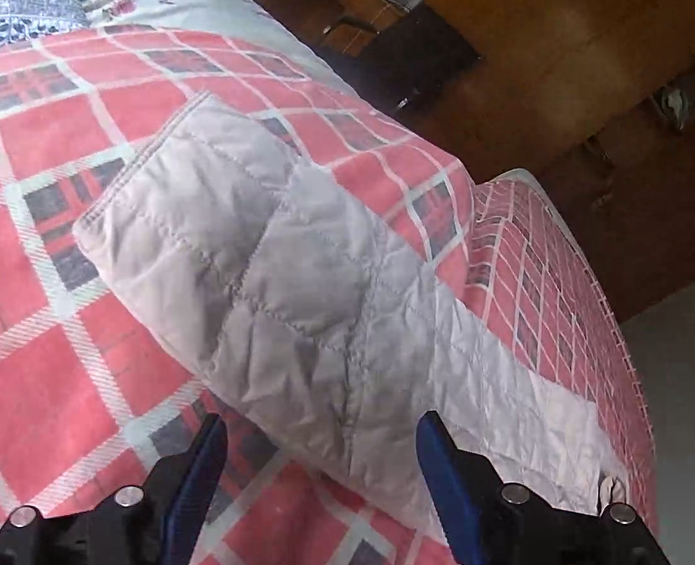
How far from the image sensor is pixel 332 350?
0.16 metres

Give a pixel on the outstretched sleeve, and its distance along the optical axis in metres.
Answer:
(272, 292), 0.145 metres

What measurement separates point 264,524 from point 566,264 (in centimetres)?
79.4

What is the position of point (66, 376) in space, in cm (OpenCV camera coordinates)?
(-8.8, 2.8, 9.6)

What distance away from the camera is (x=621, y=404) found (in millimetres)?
640

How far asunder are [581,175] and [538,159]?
15.86 inches

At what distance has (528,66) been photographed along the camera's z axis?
5.390 ft

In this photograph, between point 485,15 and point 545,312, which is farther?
point 485,15

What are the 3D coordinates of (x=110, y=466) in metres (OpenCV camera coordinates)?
(-0.075, 0.057, 0.097)

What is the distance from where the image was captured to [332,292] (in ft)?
0.55

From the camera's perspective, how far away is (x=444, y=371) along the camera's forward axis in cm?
20.7

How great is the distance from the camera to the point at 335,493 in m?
0.14

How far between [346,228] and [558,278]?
0.54 meters

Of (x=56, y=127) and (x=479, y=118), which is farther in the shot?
(x=479, y=118)

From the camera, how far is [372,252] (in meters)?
0.20

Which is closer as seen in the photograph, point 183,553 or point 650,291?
point 183,553

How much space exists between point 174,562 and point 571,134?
2.20m

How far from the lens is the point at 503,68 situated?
1.71 metres
